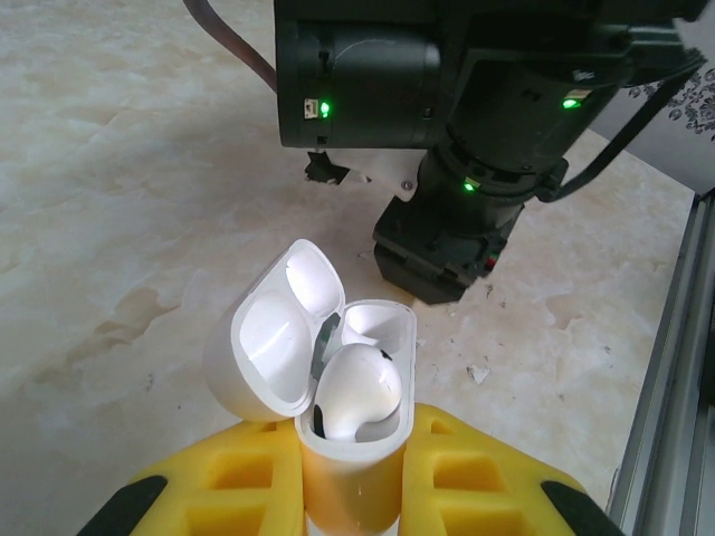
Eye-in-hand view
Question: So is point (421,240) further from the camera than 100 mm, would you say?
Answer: Yes

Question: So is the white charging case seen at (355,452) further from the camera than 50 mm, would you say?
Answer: Yes

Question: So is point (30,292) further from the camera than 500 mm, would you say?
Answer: No

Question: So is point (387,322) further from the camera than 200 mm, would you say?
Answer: No

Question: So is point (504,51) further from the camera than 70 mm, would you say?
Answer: Yes

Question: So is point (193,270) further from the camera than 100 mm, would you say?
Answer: Yes

